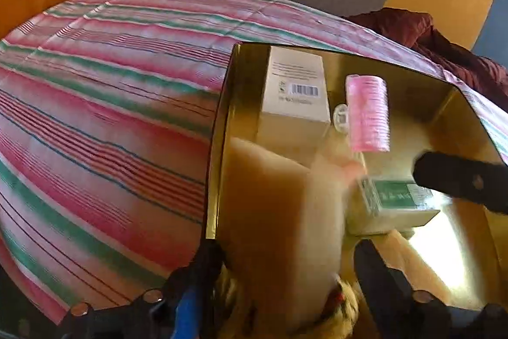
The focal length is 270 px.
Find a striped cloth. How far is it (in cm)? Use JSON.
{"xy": [91, 110], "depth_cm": 21.7}
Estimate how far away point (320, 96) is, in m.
0.201
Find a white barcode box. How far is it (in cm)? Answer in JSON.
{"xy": [293, 116], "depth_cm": 18.3}
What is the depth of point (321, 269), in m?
0.106
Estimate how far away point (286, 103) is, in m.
0.189
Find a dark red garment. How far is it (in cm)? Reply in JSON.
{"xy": [407, 28], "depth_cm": 49.3}
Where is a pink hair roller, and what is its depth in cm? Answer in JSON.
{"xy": [366, 93], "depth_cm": 20.5}
